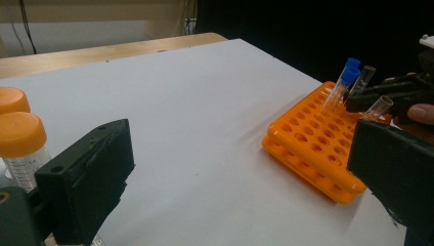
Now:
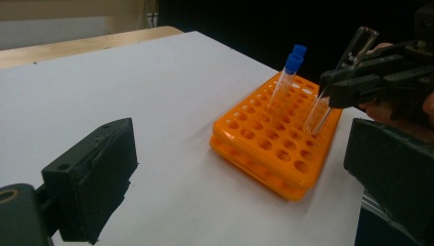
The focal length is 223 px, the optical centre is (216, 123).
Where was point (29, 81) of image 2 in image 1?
[104, 77]
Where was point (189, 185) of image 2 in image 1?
[244, 179]
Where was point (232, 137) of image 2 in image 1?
[287, 139]
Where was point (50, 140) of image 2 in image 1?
hidden
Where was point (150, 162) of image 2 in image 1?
[209, 156]
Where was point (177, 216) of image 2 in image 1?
[236, 205]
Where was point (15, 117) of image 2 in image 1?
[97, 107]
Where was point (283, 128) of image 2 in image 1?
[333, 135]
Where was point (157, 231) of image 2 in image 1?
[219, 215]
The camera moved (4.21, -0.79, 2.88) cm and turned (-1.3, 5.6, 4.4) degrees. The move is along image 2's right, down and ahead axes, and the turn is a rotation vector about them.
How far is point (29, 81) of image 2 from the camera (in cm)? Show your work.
Match in image 1: (104, 77)
Lens distortion: small
Without the rotation = (104, 77) rotated by (1.3, -5.6, -4.4) degrees = (71, 79)
Shift in x = 71 - 29 = 42 px
Pixels from centre = 71 - 216 = -145 px
Depth = (focal length * move right - pixels from centre * move ahead) / shift = (223 * 4.21 - (-145) * 2.88) / 42 = (938.83 - (-417.6)) / 42 = 1356.43 / 42 = 32.3 cm
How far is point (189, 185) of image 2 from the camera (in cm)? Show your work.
Match in image 1: (244, 179)
Lens distortion: small
Without the rotation = (244, 179) rotated by (1.3, -5.6, -4.4) degrees = (226, 172)
Shift in x = 226 - 189 = 37 px
Pixels from centre = 226 - 216 = 10 px
Depth = (focal length * move right - pixels from centre * move ahead) / shift = (223 * 4.21 - 10 * 2.88) / 37 = (938.83 - 28.8) / 37 = 910.03 / 37 = 24.6 cm
